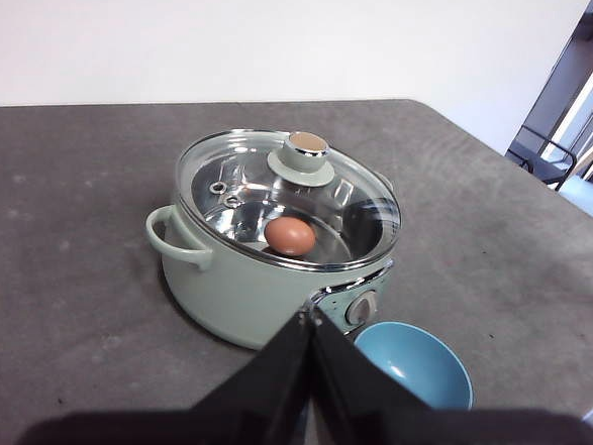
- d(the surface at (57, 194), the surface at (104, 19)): 30cm
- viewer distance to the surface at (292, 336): 11cm
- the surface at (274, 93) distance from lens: 98cm
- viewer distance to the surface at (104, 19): 72cm
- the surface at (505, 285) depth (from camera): 66cm
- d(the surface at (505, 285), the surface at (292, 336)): 64cm
